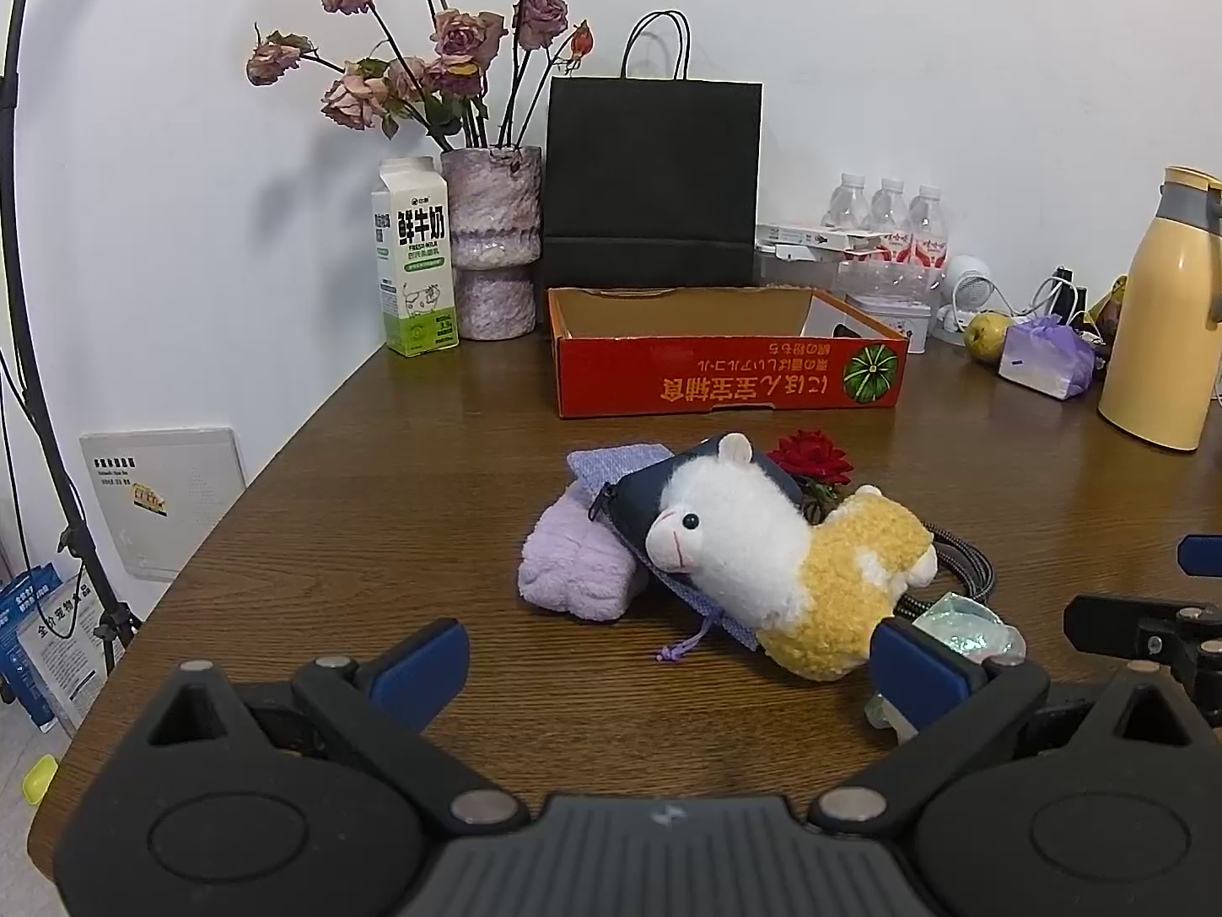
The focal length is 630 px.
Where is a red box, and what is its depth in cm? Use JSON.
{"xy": [685, 349], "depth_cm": 51.3}
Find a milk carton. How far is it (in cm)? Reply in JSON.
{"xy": [418, 319], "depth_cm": 67.0}
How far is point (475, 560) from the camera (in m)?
0.345
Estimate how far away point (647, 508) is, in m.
0.296
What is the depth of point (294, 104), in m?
0.656
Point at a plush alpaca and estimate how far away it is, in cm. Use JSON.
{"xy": [811, 590], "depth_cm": 24.1}
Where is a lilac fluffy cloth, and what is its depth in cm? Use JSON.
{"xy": [578, 570], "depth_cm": 28.5}
